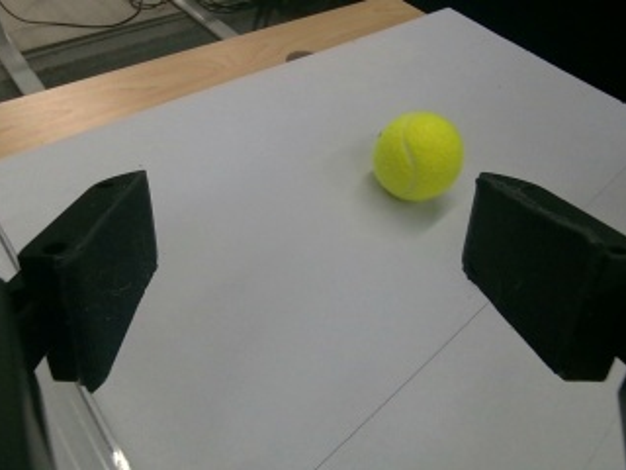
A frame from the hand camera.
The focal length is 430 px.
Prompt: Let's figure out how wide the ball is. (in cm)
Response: Just about 6.3cm.

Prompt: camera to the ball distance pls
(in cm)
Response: Maybe 29.4cm.

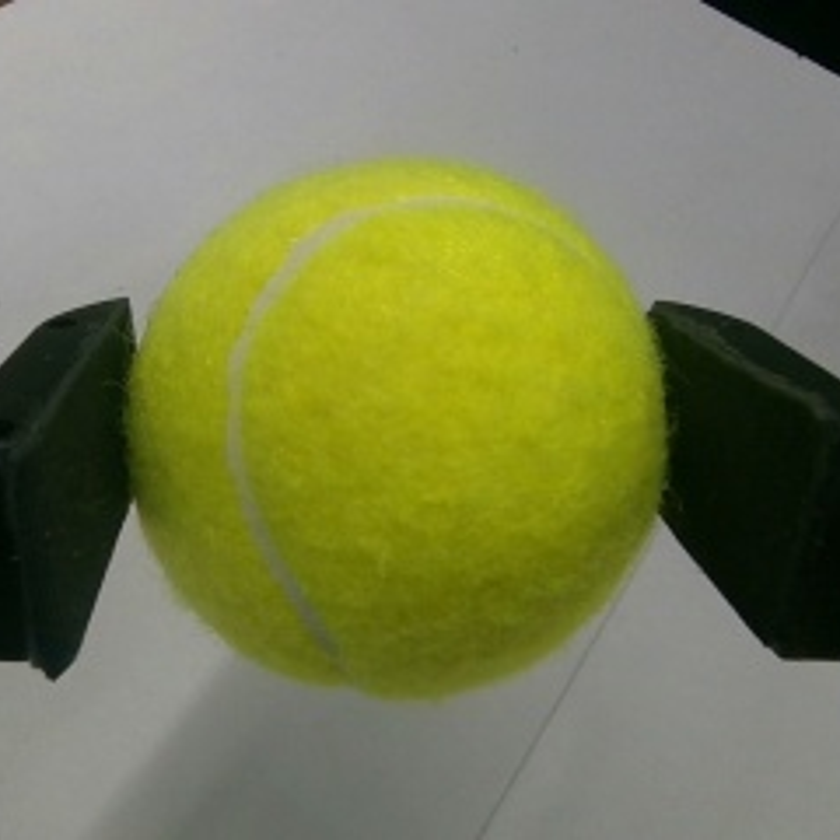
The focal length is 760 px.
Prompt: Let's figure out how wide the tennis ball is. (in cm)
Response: Just about 6.7cm.

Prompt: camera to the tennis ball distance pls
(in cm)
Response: Maybe 8.2cm.

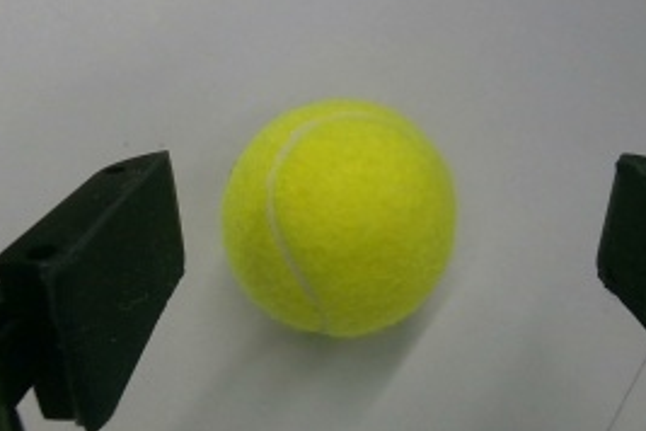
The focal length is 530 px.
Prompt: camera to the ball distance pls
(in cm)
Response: Maybe 12.1cm.

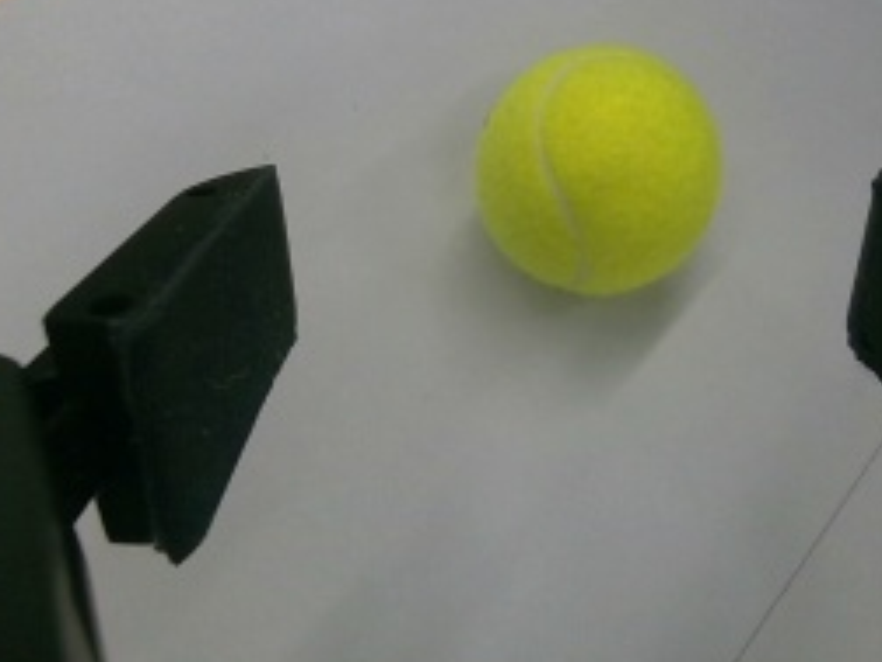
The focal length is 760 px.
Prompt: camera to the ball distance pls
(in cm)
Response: Maybe 17.8cm.

